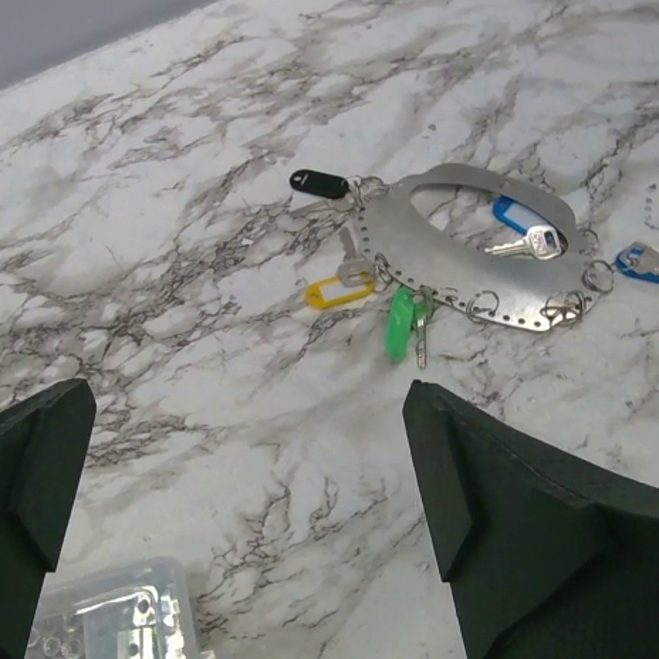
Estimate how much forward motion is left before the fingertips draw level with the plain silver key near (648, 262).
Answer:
Around 18.9 centimeters to go.
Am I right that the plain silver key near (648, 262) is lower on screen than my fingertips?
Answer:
No.
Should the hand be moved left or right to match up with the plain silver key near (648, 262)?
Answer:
Right.
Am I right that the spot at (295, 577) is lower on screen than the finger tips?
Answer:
Yes.
